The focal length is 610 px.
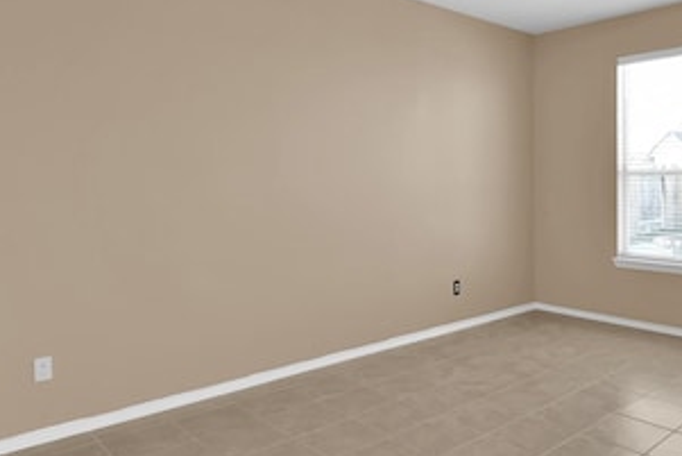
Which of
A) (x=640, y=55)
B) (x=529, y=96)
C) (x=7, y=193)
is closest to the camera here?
(x=7, y=193)

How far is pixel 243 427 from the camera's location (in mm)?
3446

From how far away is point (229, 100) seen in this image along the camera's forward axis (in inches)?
153

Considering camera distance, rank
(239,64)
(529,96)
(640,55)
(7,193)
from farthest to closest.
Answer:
1. (529,96)
2. (640,55)
3. (239,64)
4. (7,193)

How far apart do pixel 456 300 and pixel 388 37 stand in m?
2.24

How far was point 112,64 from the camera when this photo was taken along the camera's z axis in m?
3.51

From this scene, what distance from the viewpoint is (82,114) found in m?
3.45

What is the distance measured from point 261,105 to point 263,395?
1777 mm

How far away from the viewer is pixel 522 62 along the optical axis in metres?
5.57

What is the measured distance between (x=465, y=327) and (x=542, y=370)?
49.6 inches

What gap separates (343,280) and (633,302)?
8.23ft

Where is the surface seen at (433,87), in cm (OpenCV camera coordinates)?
(78, -116, 491)

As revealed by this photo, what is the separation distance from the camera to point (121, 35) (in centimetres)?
352

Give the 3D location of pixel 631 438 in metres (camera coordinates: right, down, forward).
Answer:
(1.44, 1.04, 2.86)

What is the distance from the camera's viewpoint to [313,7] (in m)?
4.20

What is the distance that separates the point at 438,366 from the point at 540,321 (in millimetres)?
1557

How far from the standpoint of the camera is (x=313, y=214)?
4313 mm

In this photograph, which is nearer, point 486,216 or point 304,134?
point 304,134

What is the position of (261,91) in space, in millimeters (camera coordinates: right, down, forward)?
(-461, -871, 4007)

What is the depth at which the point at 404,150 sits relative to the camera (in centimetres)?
476

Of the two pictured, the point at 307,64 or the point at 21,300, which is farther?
the point at 307,64

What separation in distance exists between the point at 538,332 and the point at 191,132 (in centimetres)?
308

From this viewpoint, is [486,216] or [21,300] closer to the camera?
[21,300]
